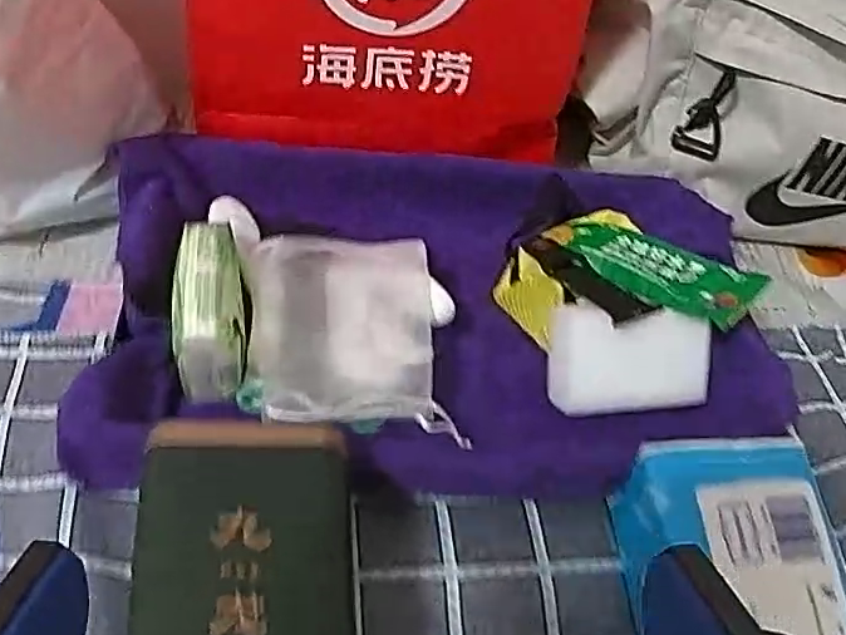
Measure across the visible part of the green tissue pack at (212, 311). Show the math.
Real size: about 3.6 cm
Edges: (171, 314), (248, 310)
Apparent size = sqrt((248 - 171)^2 + (314 - 310)^2) = 77 px
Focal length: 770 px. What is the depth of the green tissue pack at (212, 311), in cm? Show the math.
Depth = focal length * real size / apparent size = 770 * 3.6 / 77 = 36.0 cm
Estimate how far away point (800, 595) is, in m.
0.268
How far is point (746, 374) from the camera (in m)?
0.379
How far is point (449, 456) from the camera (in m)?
0.331
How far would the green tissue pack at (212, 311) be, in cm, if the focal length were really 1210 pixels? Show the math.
Depth = focal length * real size / apparent size = 1210 * 3.6 / 77 = 56.6 cm
